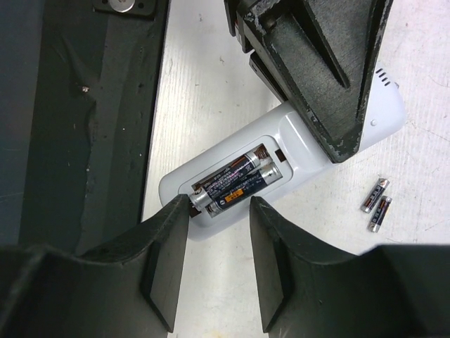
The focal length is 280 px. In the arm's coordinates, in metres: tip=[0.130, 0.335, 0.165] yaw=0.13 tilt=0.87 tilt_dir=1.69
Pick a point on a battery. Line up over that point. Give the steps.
Battery: at (378, 189)
Going straight down, the gripper lands at: (218, 202)
Offset right in the picture ~ 0.179 m
Offset up in the picture ~ -0.005 m, ignoring height (the point only appears above the landing spot because of the viewpoint)
Picture right, in the arm's axes = (cos(yaw), sin(yaw)) = (cos(0.13), sin(0.13)) = (0.992, 0.130)
Picture up, in the arm's axes = (-sin(yaw), cos(yaw)) = (-0.130, 0.992)
Move = offset right * picture right + offset up * picture up = 0.179 * (0.992, 0.130) + (-0.005) * (-0.130, 0.992) = (0.178, 0.018) m
Goal = tip + move = (0.130, 0.335) + (0.178, 0.018) = (0.308, 0.353) m
Length of the move = sqrt(0.178**2 + 0.018**2) = 0.179 m
Lined up before the move (within 0.02 m)? 0.179 >= 0.02, so no
